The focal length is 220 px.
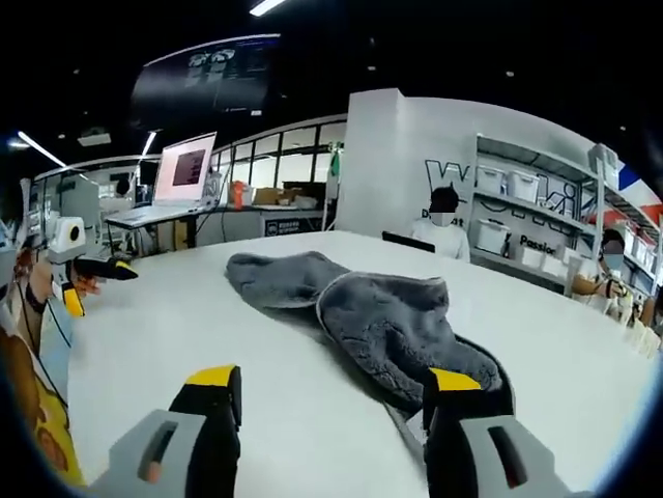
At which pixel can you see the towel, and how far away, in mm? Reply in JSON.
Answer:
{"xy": [383, 322], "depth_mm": 225}

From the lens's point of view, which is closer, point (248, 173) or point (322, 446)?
point (322, 446)

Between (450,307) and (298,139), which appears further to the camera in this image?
(298,139)

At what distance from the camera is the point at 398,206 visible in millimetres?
2451

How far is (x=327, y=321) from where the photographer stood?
0.851 ft

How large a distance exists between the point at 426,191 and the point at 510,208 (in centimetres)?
104.0

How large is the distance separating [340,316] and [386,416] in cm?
12.8

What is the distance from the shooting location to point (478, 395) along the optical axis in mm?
65

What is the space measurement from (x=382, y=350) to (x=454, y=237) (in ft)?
4.904

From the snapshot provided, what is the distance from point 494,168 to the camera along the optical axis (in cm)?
146.3

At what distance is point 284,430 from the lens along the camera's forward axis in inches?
5.78

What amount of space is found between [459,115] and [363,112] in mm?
1278

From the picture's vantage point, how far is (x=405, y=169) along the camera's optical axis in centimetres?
235.7

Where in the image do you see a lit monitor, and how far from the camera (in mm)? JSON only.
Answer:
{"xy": [184, 171], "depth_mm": 558}

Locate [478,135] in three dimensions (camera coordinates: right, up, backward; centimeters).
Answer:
(143.1, 129.1, -151.0)

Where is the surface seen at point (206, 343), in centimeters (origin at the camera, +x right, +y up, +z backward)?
(-16.3, -10.0, -23.5)

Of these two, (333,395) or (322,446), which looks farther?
(333,395)

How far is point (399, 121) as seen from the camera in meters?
2.199

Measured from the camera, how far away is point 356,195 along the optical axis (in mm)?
2672
